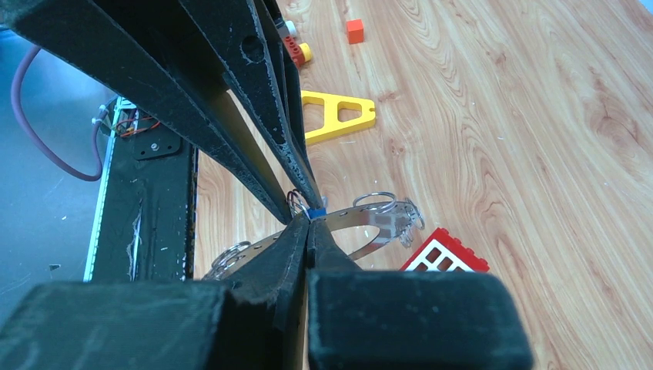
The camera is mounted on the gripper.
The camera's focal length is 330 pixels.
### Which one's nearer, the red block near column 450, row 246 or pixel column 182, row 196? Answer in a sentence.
In the depth comparison of the red block near column 450, row 246 and pixel column 182, row 196, the closer one is the red block near column 450, row 246.

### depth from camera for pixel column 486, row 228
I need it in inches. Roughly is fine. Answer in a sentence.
The range from the camera to pixel column 486, row 228 is 15in.

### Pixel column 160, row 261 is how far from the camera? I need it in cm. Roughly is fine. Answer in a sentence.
The distance from the camera to pixel column 160, row 261 is 40cm.

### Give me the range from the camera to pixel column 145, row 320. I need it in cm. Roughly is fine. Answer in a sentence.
The depth of pixel column 145, row 320 is 3cm.

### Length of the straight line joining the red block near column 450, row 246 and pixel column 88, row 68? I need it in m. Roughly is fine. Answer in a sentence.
The direct distance between the red block near column 450, row 246 and pixel column 88, row 68 works out to 0.33m.

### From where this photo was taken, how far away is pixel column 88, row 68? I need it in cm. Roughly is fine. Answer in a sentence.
In camera coordinates, pixel column 88, row 68 has a depth of 10cm.

